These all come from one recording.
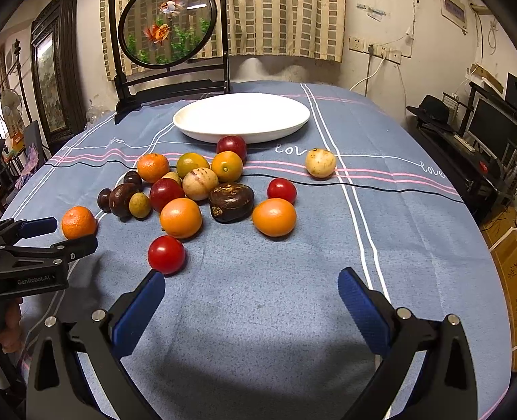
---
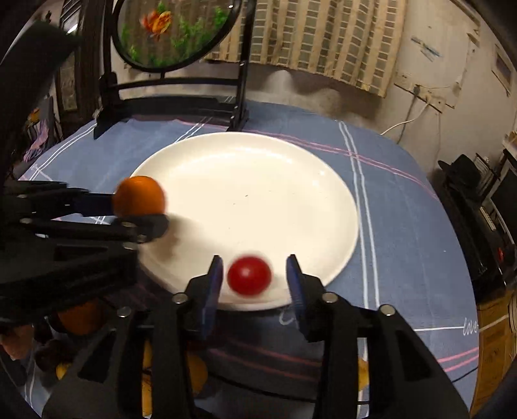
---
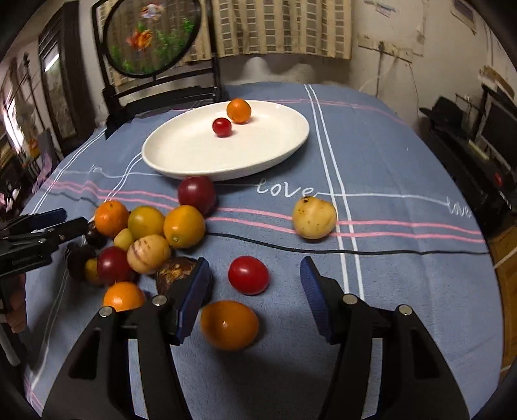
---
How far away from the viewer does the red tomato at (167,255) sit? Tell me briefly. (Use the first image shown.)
14.8 cm, roughly.
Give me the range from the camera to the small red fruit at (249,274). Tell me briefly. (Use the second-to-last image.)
Roughly 12.9 cm.
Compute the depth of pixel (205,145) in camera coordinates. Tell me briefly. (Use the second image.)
Maybe 27.0 cm.
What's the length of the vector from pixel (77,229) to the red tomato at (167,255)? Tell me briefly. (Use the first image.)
Straight line: 12.6 cm.
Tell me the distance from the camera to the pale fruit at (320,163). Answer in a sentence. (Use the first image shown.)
The depth is 23.6 cm.
